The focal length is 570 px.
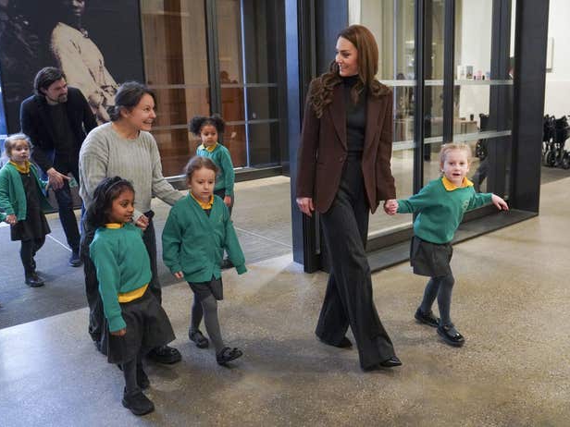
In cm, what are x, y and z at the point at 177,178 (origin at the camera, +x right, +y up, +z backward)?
(-155, 50, -823)

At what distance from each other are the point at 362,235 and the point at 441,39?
2.80m

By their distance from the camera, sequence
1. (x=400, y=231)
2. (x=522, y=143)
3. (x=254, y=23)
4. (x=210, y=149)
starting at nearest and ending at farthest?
(x=210, y=149) < (x=400, y=231) < (x=522, y=143) < (x=254, y=23)

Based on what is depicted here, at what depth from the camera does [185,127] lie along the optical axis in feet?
28.2

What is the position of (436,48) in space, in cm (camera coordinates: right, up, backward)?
(129, 141, -487)

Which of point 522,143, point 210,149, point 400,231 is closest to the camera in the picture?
point 210,149

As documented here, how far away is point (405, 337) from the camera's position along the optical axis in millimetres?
3110

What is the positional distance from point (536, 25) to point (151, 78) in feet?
16.9

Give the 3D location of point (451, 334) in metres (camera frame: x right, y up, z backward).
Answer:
(0.88, -0.64, -3.02)

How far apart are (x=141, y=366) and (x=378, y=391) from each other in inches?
43.3

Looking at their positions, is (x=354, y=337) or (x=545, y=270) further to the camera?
(x=545, y=270)

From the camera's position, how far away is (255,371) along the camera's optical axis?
279 cm

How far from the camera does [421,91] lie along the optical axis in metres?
4.73

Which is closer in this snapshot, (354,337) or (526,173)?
(354,337)

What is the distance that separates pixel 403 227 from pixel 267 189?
337 cm

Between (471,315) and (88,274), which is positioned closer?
(88,274)

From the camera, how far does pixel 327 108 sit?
2649mm

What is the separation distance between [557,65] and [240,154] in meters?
6.26

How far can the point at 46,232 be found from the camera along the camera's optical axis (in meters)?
4.27

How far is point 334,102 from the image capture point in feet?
8.66

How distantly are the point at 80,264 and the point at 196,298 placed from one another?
80.2 inches

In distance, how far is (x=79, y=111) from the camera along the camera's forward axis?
425cm

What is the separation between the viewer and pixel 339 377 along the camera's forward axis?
2.70 metres
